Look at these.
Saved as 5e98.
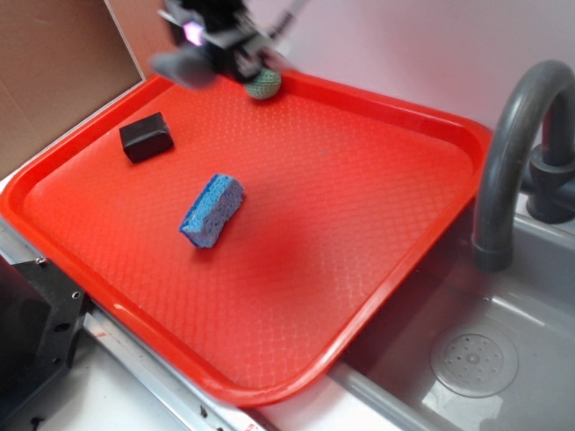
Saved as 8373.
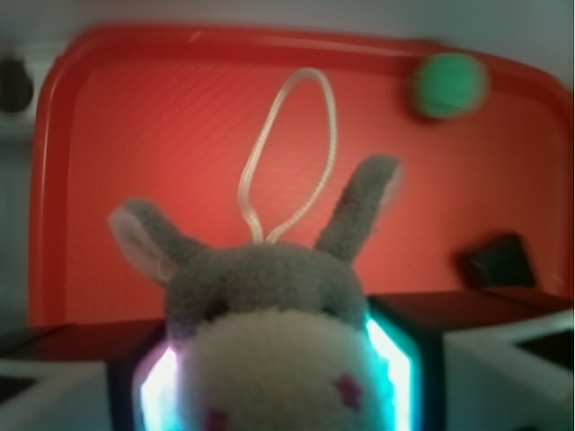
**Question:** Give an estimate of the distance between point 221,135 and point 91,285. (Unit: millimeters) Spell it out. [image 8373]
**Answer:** One hundred thirty-six millimetres.

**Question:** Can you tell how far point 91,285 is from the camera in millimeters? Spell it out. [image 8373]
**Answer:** One hundred ninety-eight millimetres.

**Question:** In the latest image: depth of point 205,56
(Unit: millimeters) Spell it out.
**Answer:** One hundred ninety millimetres.

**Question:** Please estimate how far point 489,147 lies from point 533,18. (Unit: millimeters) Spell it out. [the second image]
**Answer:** Eighty-five millimetres.

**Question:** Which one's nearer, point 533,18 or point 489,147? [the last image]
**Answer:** Point 533,18.

